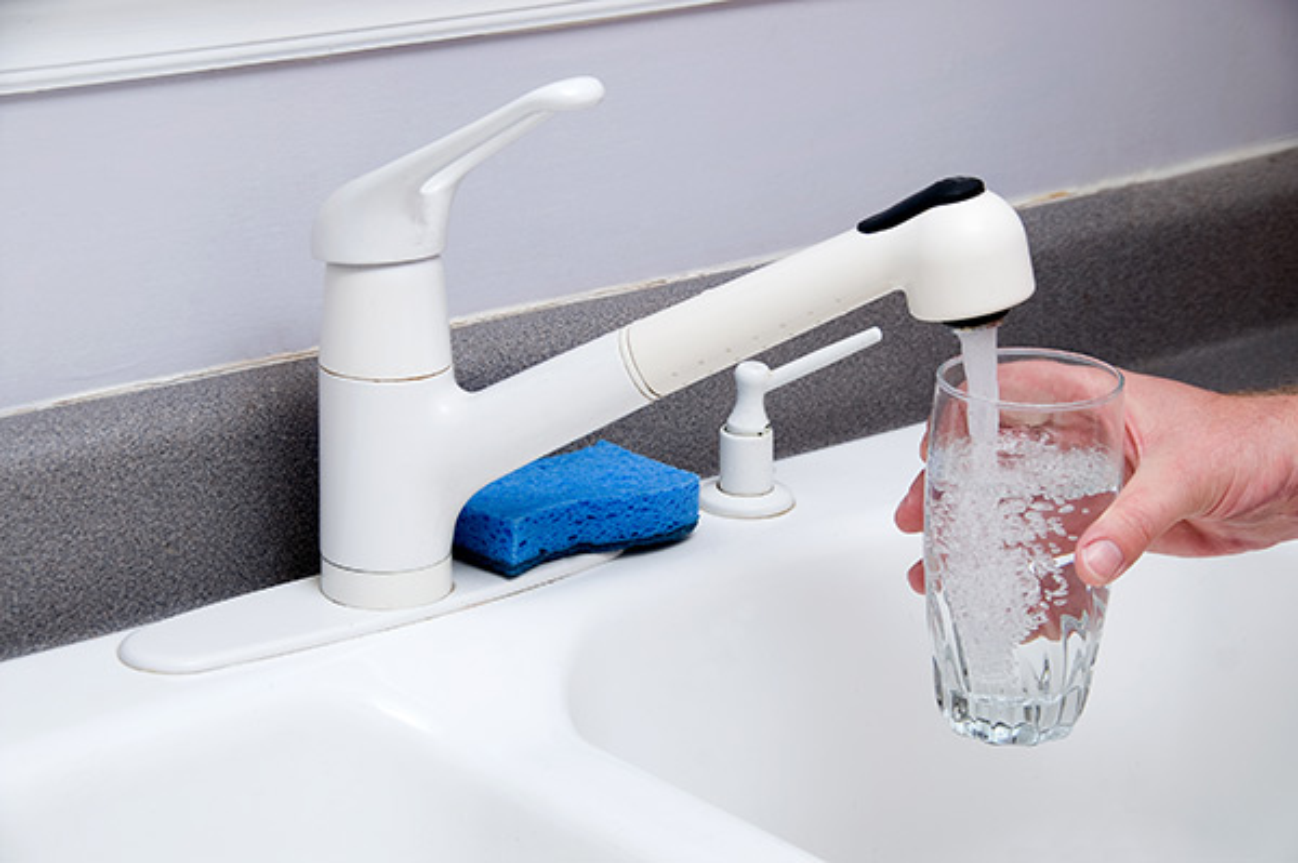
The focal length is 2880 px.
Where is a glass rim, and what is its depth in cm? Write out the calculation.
Position in the image: (1037, 405)
Opposite edges: (937, 379), (1126, 381)
Apparent size = √((1126 − 937)² + (381 − 379)²) = 189 px
Real size ≈ 7.2 cm
Distance from the camera = focal length × real size ÷ apparent size = 2880 × 7.2 ÷ 189 = 109.7 cm
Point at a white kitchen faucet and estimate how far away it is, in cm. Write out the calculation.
Position in the image: (591, 383)
Opposite edges: (325, 416), (1013, 215)
Apparent size = √((1013 − 325)² + (416 − 215)²) = 717 px
Real size ≈ 28.6 cm
Distance from the camera = focal length × real size ÷ apparent size = 2880 × 28.6 ÷ 717 = 114.9 cm
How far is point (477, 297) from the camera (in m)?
1.313
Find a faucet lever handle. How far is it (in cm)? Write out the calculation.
Position in the image: (429, 182)
Opposite edges: (319, 258), (595, 78)
Apparent size = √((595 − 319)² + (258 − 78)²) = 330 px
Real size ≈ 12.9 cm
Distance from the camera = focal length × real size ÷ apparent size = 2880 × 12.9 ÷ 330 = 112.6 cm
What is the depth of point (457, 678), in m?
1.153
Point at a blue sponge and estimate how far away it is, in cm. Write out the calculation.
Position in the image: (576, 509)
Opposite edges: (455, 533), (697, 485)
Apparent size = √((697 − 455)² + (533 − 485)²) = 247 px
Real size ≈ 10.6 cm
Distance from the camera = focal length × real size ÷ apparent size = 2880 × 10.6 ÷ 247 = 123.6 cm
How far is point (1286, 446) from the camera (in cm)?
117.3
